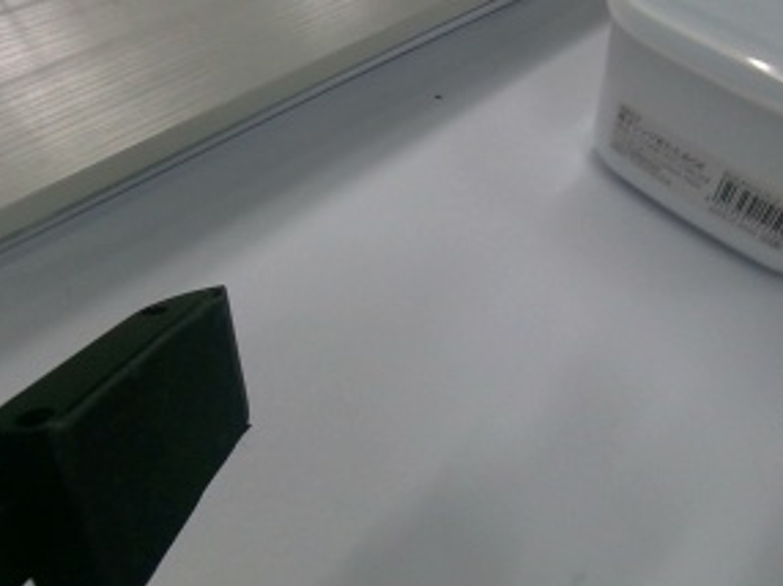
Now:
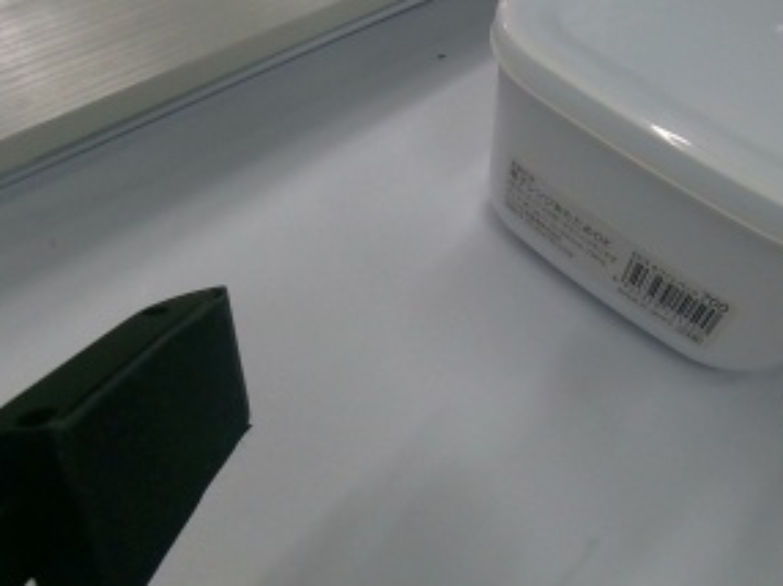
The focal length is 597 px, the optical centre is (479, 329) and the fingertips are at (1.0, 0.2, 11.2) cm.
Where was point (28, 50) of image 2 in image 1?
[52, 111]
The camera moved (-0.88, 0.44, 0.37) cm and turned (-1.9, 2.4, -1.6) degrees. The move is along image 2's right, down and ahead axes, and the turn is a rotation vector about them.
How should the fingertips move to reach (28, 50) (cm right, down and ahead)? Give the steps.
Match in image 1: (52, 111)
Lens distortion: small
Without the rotation = (52, 111) rotated by (1.9, -2.4, 1.6) degrees = (14, 68)
Disparity in y = 68 − 50 = 18 px
Pixels from centre = 68 − 329 = -261 px
Depth = (focal length × move down − pixels from centre × move ahead) ÷ disparity = (597 × 0.44 − (-261) × 0.37) ÷ 18 = (262.68 − (-96.57)) ÷ 18 = 359.25 ÷ 18 = 20.0 cm
Right of the camera ≈ -15.3 cm
Down from the camera ≈ -9.4 cm
From the fingertips = (right, down, depth) − fingertips = (-15.3, -9.4, 20.0) − (1.0, 0.2, 11.2) = (-16.3, -9.6, 8.8) cm
Between the fingers? no
